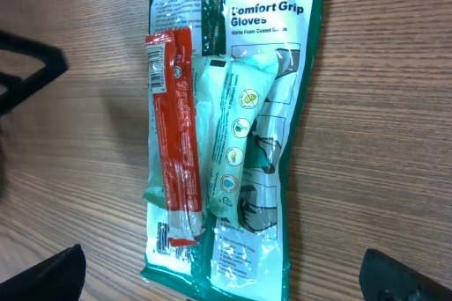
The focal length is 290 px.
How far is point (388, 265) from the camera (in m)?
0.080
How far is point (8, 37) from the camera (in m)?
0.168
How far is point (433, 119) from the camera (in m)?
0.166
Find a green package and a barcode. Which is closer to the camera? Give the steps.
Green package: pixel (228, 272), depth ≈ 22.8 cm
Barcode: pixel (156, 49), depth ≈ 18.7 cm
Comparison: 18.7 < 22.8
Closer: barcode
